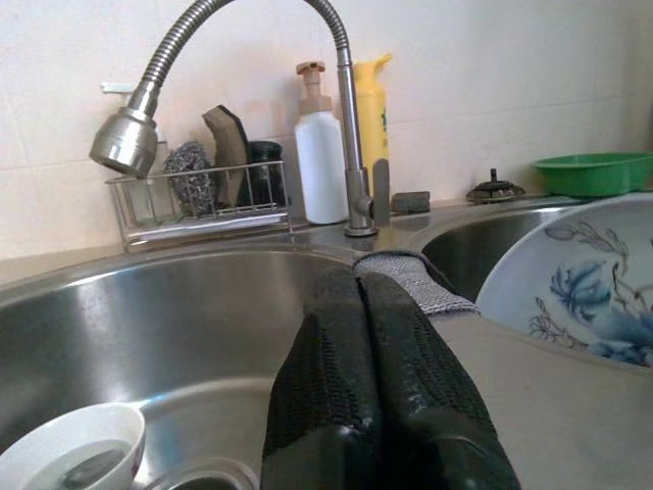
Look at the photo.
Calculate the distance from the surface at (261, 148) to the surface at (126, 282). 8.5 inches
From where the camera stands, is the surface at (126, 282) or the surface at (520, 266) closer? the surface at (520, 266)
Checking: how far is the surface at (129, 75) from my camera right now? 19.8 inches
